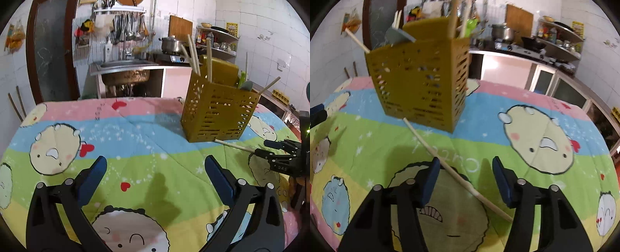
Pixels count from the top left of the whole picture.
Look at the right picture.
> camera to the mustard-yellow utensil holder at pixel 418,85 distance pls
Estimated at 13.4 cm.
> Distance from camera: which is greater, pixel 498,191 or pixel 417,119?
Pixel 417,119 sits farther back.
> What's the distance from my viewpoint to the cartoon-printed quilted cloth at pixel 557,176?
I'd say 11.6 cm.
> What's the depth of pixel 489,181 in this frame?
I'd estimate 12.2 cm.
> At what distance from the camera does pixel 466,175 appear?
Around 12.7 cm.
